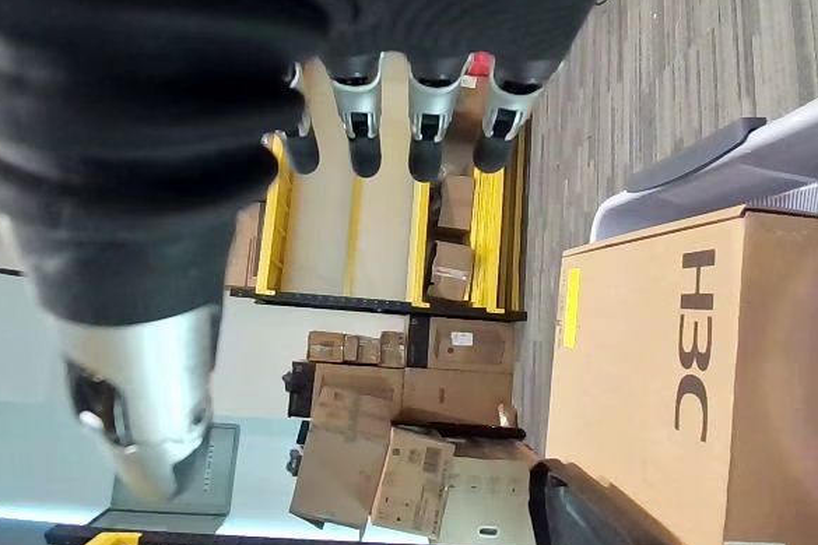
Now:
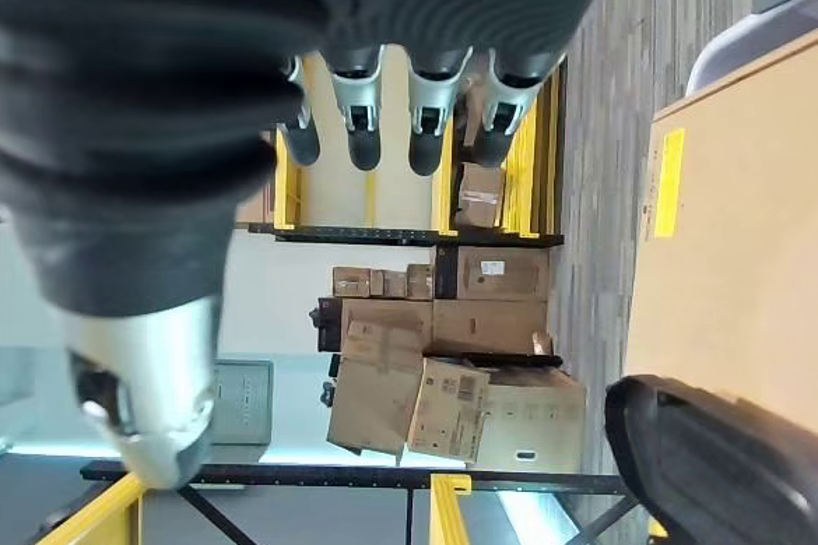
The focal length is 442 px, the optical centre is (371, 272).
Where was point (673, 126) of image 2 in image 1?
[573, 264]
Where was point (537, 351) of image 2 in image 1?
[502, 423]
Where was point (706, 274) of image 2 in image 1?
[594, 384]
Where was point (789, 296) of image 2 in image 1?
[636, 412]
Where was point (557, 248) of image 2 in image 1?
[521, 323]
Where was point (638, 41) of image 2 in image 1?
[585, 152]
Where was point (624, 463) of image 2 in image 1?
[540, 536]
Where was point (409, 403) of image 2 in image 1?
[374, 474]
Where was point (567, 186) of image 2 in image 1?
[528, 269]
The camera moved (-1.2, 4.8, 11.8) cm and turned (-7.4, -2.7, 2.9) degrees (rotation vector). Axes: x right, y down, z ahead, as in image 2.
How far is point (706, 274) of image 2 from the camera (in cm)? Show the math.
Match in image 1: (594, 384)
Lens distortion: small
Corrected for the turn = (594, 384) rotated by (7.4, 2.7, -2.9) degrees = (619, 315)
Disparity in x = 619 - 706 = -87 px
Pixels from centre = 619 - 371 = 248 px
Depth = (focal length * move right - pixels from centre * move ahead) / disparity = (442 * (-1.2) - 248 * 11.8) / (-87) = (-530.4 - 2926.4) / (-87) = -3456.8 / (-87) = 39.7 cm
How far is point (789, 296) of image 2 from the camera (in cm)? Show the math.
Match in image 1: (636, 412)
Lens distortion: small
Corrected for the turn = (636, 412) rotated by (7.4, 2.7, -2.9) degrees = (662, 341)
Disparity in x = 662 - 789 = -127 px
Pixels from centre = 662 - 371 = 291 px
Depth = (focal length * move right - pixels from centre * move ahead) / disparity = (442 * (-1.2) - 291 * 11.8) / (-127) = (-530.4 - 3433.8) / (-127) = -3964.2 / (-127) = 31.2 cm
